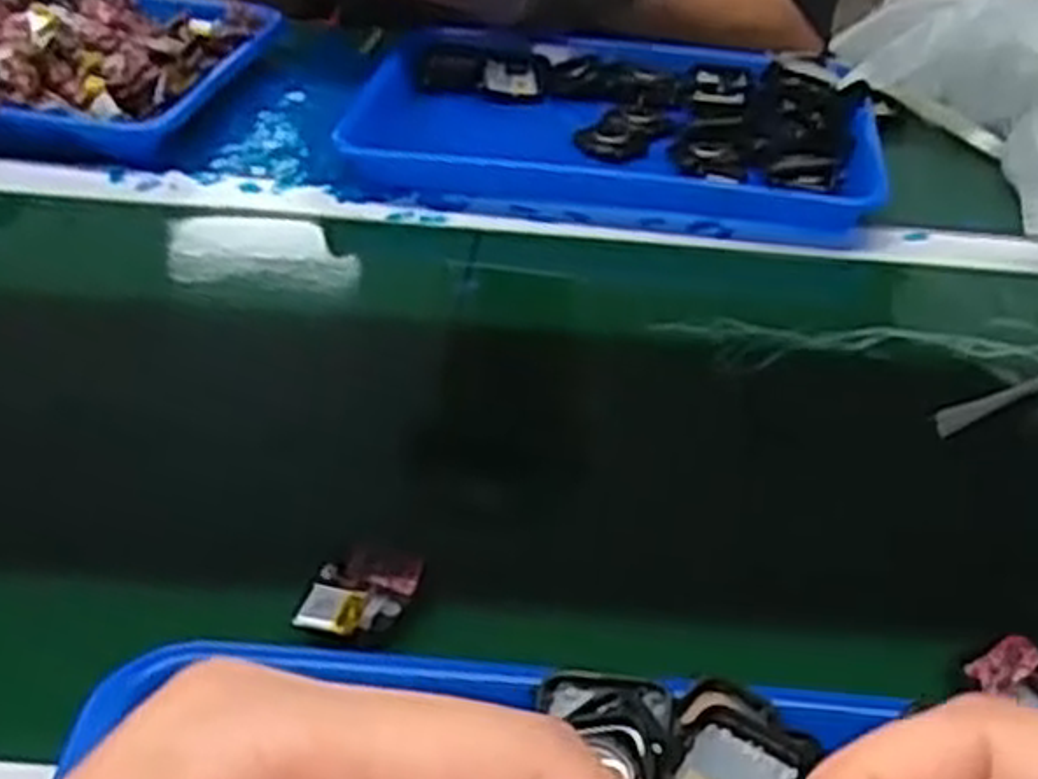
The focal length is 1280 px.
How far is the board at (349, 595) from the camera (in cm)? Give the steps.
Endpoints: (291, 623), (423, 562)
Real size ~ 5.3 cm
Size in pixels = sqrt((423 - 291)**2 + (623 - 562)**2) = 145 px
Depth = focal length * real size / size in pixels = 1280 * 5.3 / 145 = 46.8 cm
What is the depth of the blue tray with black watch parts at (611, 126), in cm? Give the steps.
Endpoints: (337, 123), (887, 176)
Real size ~ 35.8 cm
Size in pixels = sqrt((887 - 337)**2 + (176 - 123)**2) = 553 px
Depth = focal length * real size / size in pixels = 1280 * 35.8 / 553 = 82.9 cm
